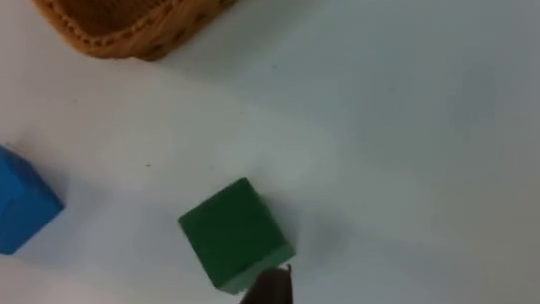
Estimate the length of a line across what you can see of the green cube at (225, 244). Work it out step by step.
Actual size ≈ 4.8 cm
Endpoints: (201, 260), (271, 216)
Size in pixels = √((271 − 201)² + (260 − 216)²) = 83 px
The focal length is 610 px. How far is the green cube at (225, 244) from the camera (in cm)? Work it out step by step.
Distance = focal length × actual size ÷ size in pixels = 610 × 4.8 ÷ 83 = 35.3 cm
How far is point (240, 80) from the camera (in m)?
0.447
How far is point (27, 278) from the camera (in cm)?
41.2
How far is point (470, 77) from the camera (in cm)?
43.3
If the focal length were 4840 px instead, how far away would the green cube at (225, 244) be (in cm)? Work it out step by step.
Distance = focal length × actual size ÷ size in pixels = 4840 × 4.8 ÷ 83 = 279.9 cm
